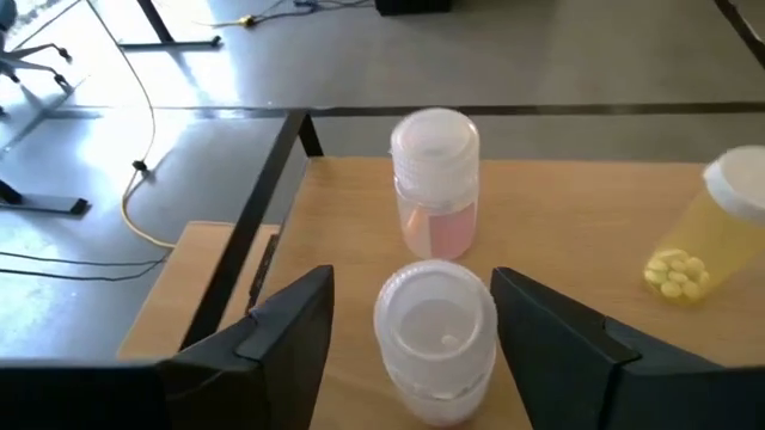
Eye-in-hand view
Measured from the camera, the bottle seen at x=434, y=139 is 14.0 cm away.
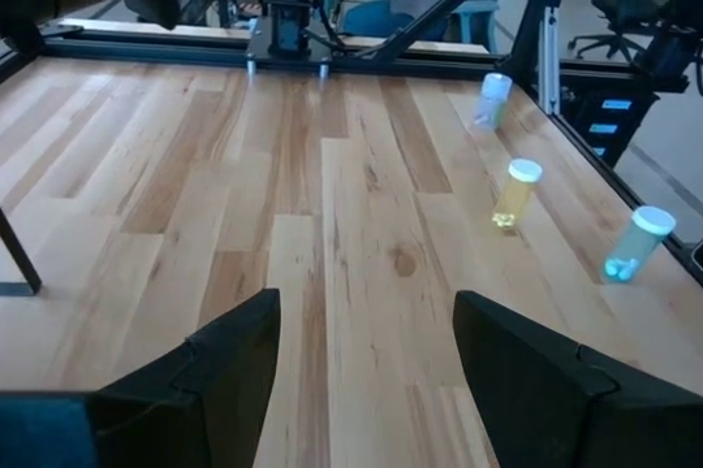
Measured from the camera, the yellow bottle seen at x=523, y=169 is 35.6 cm away.
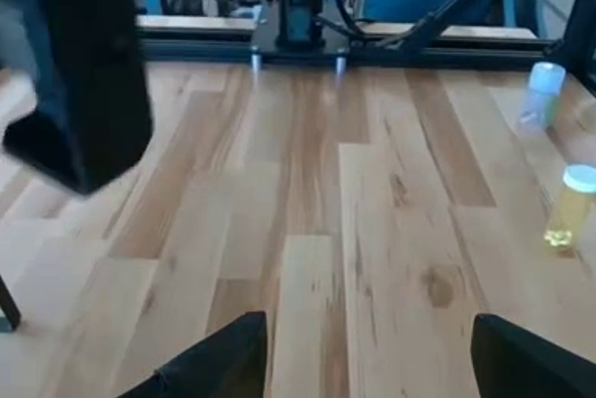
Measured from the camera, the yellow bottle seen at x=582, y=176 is 35.0 cm away.
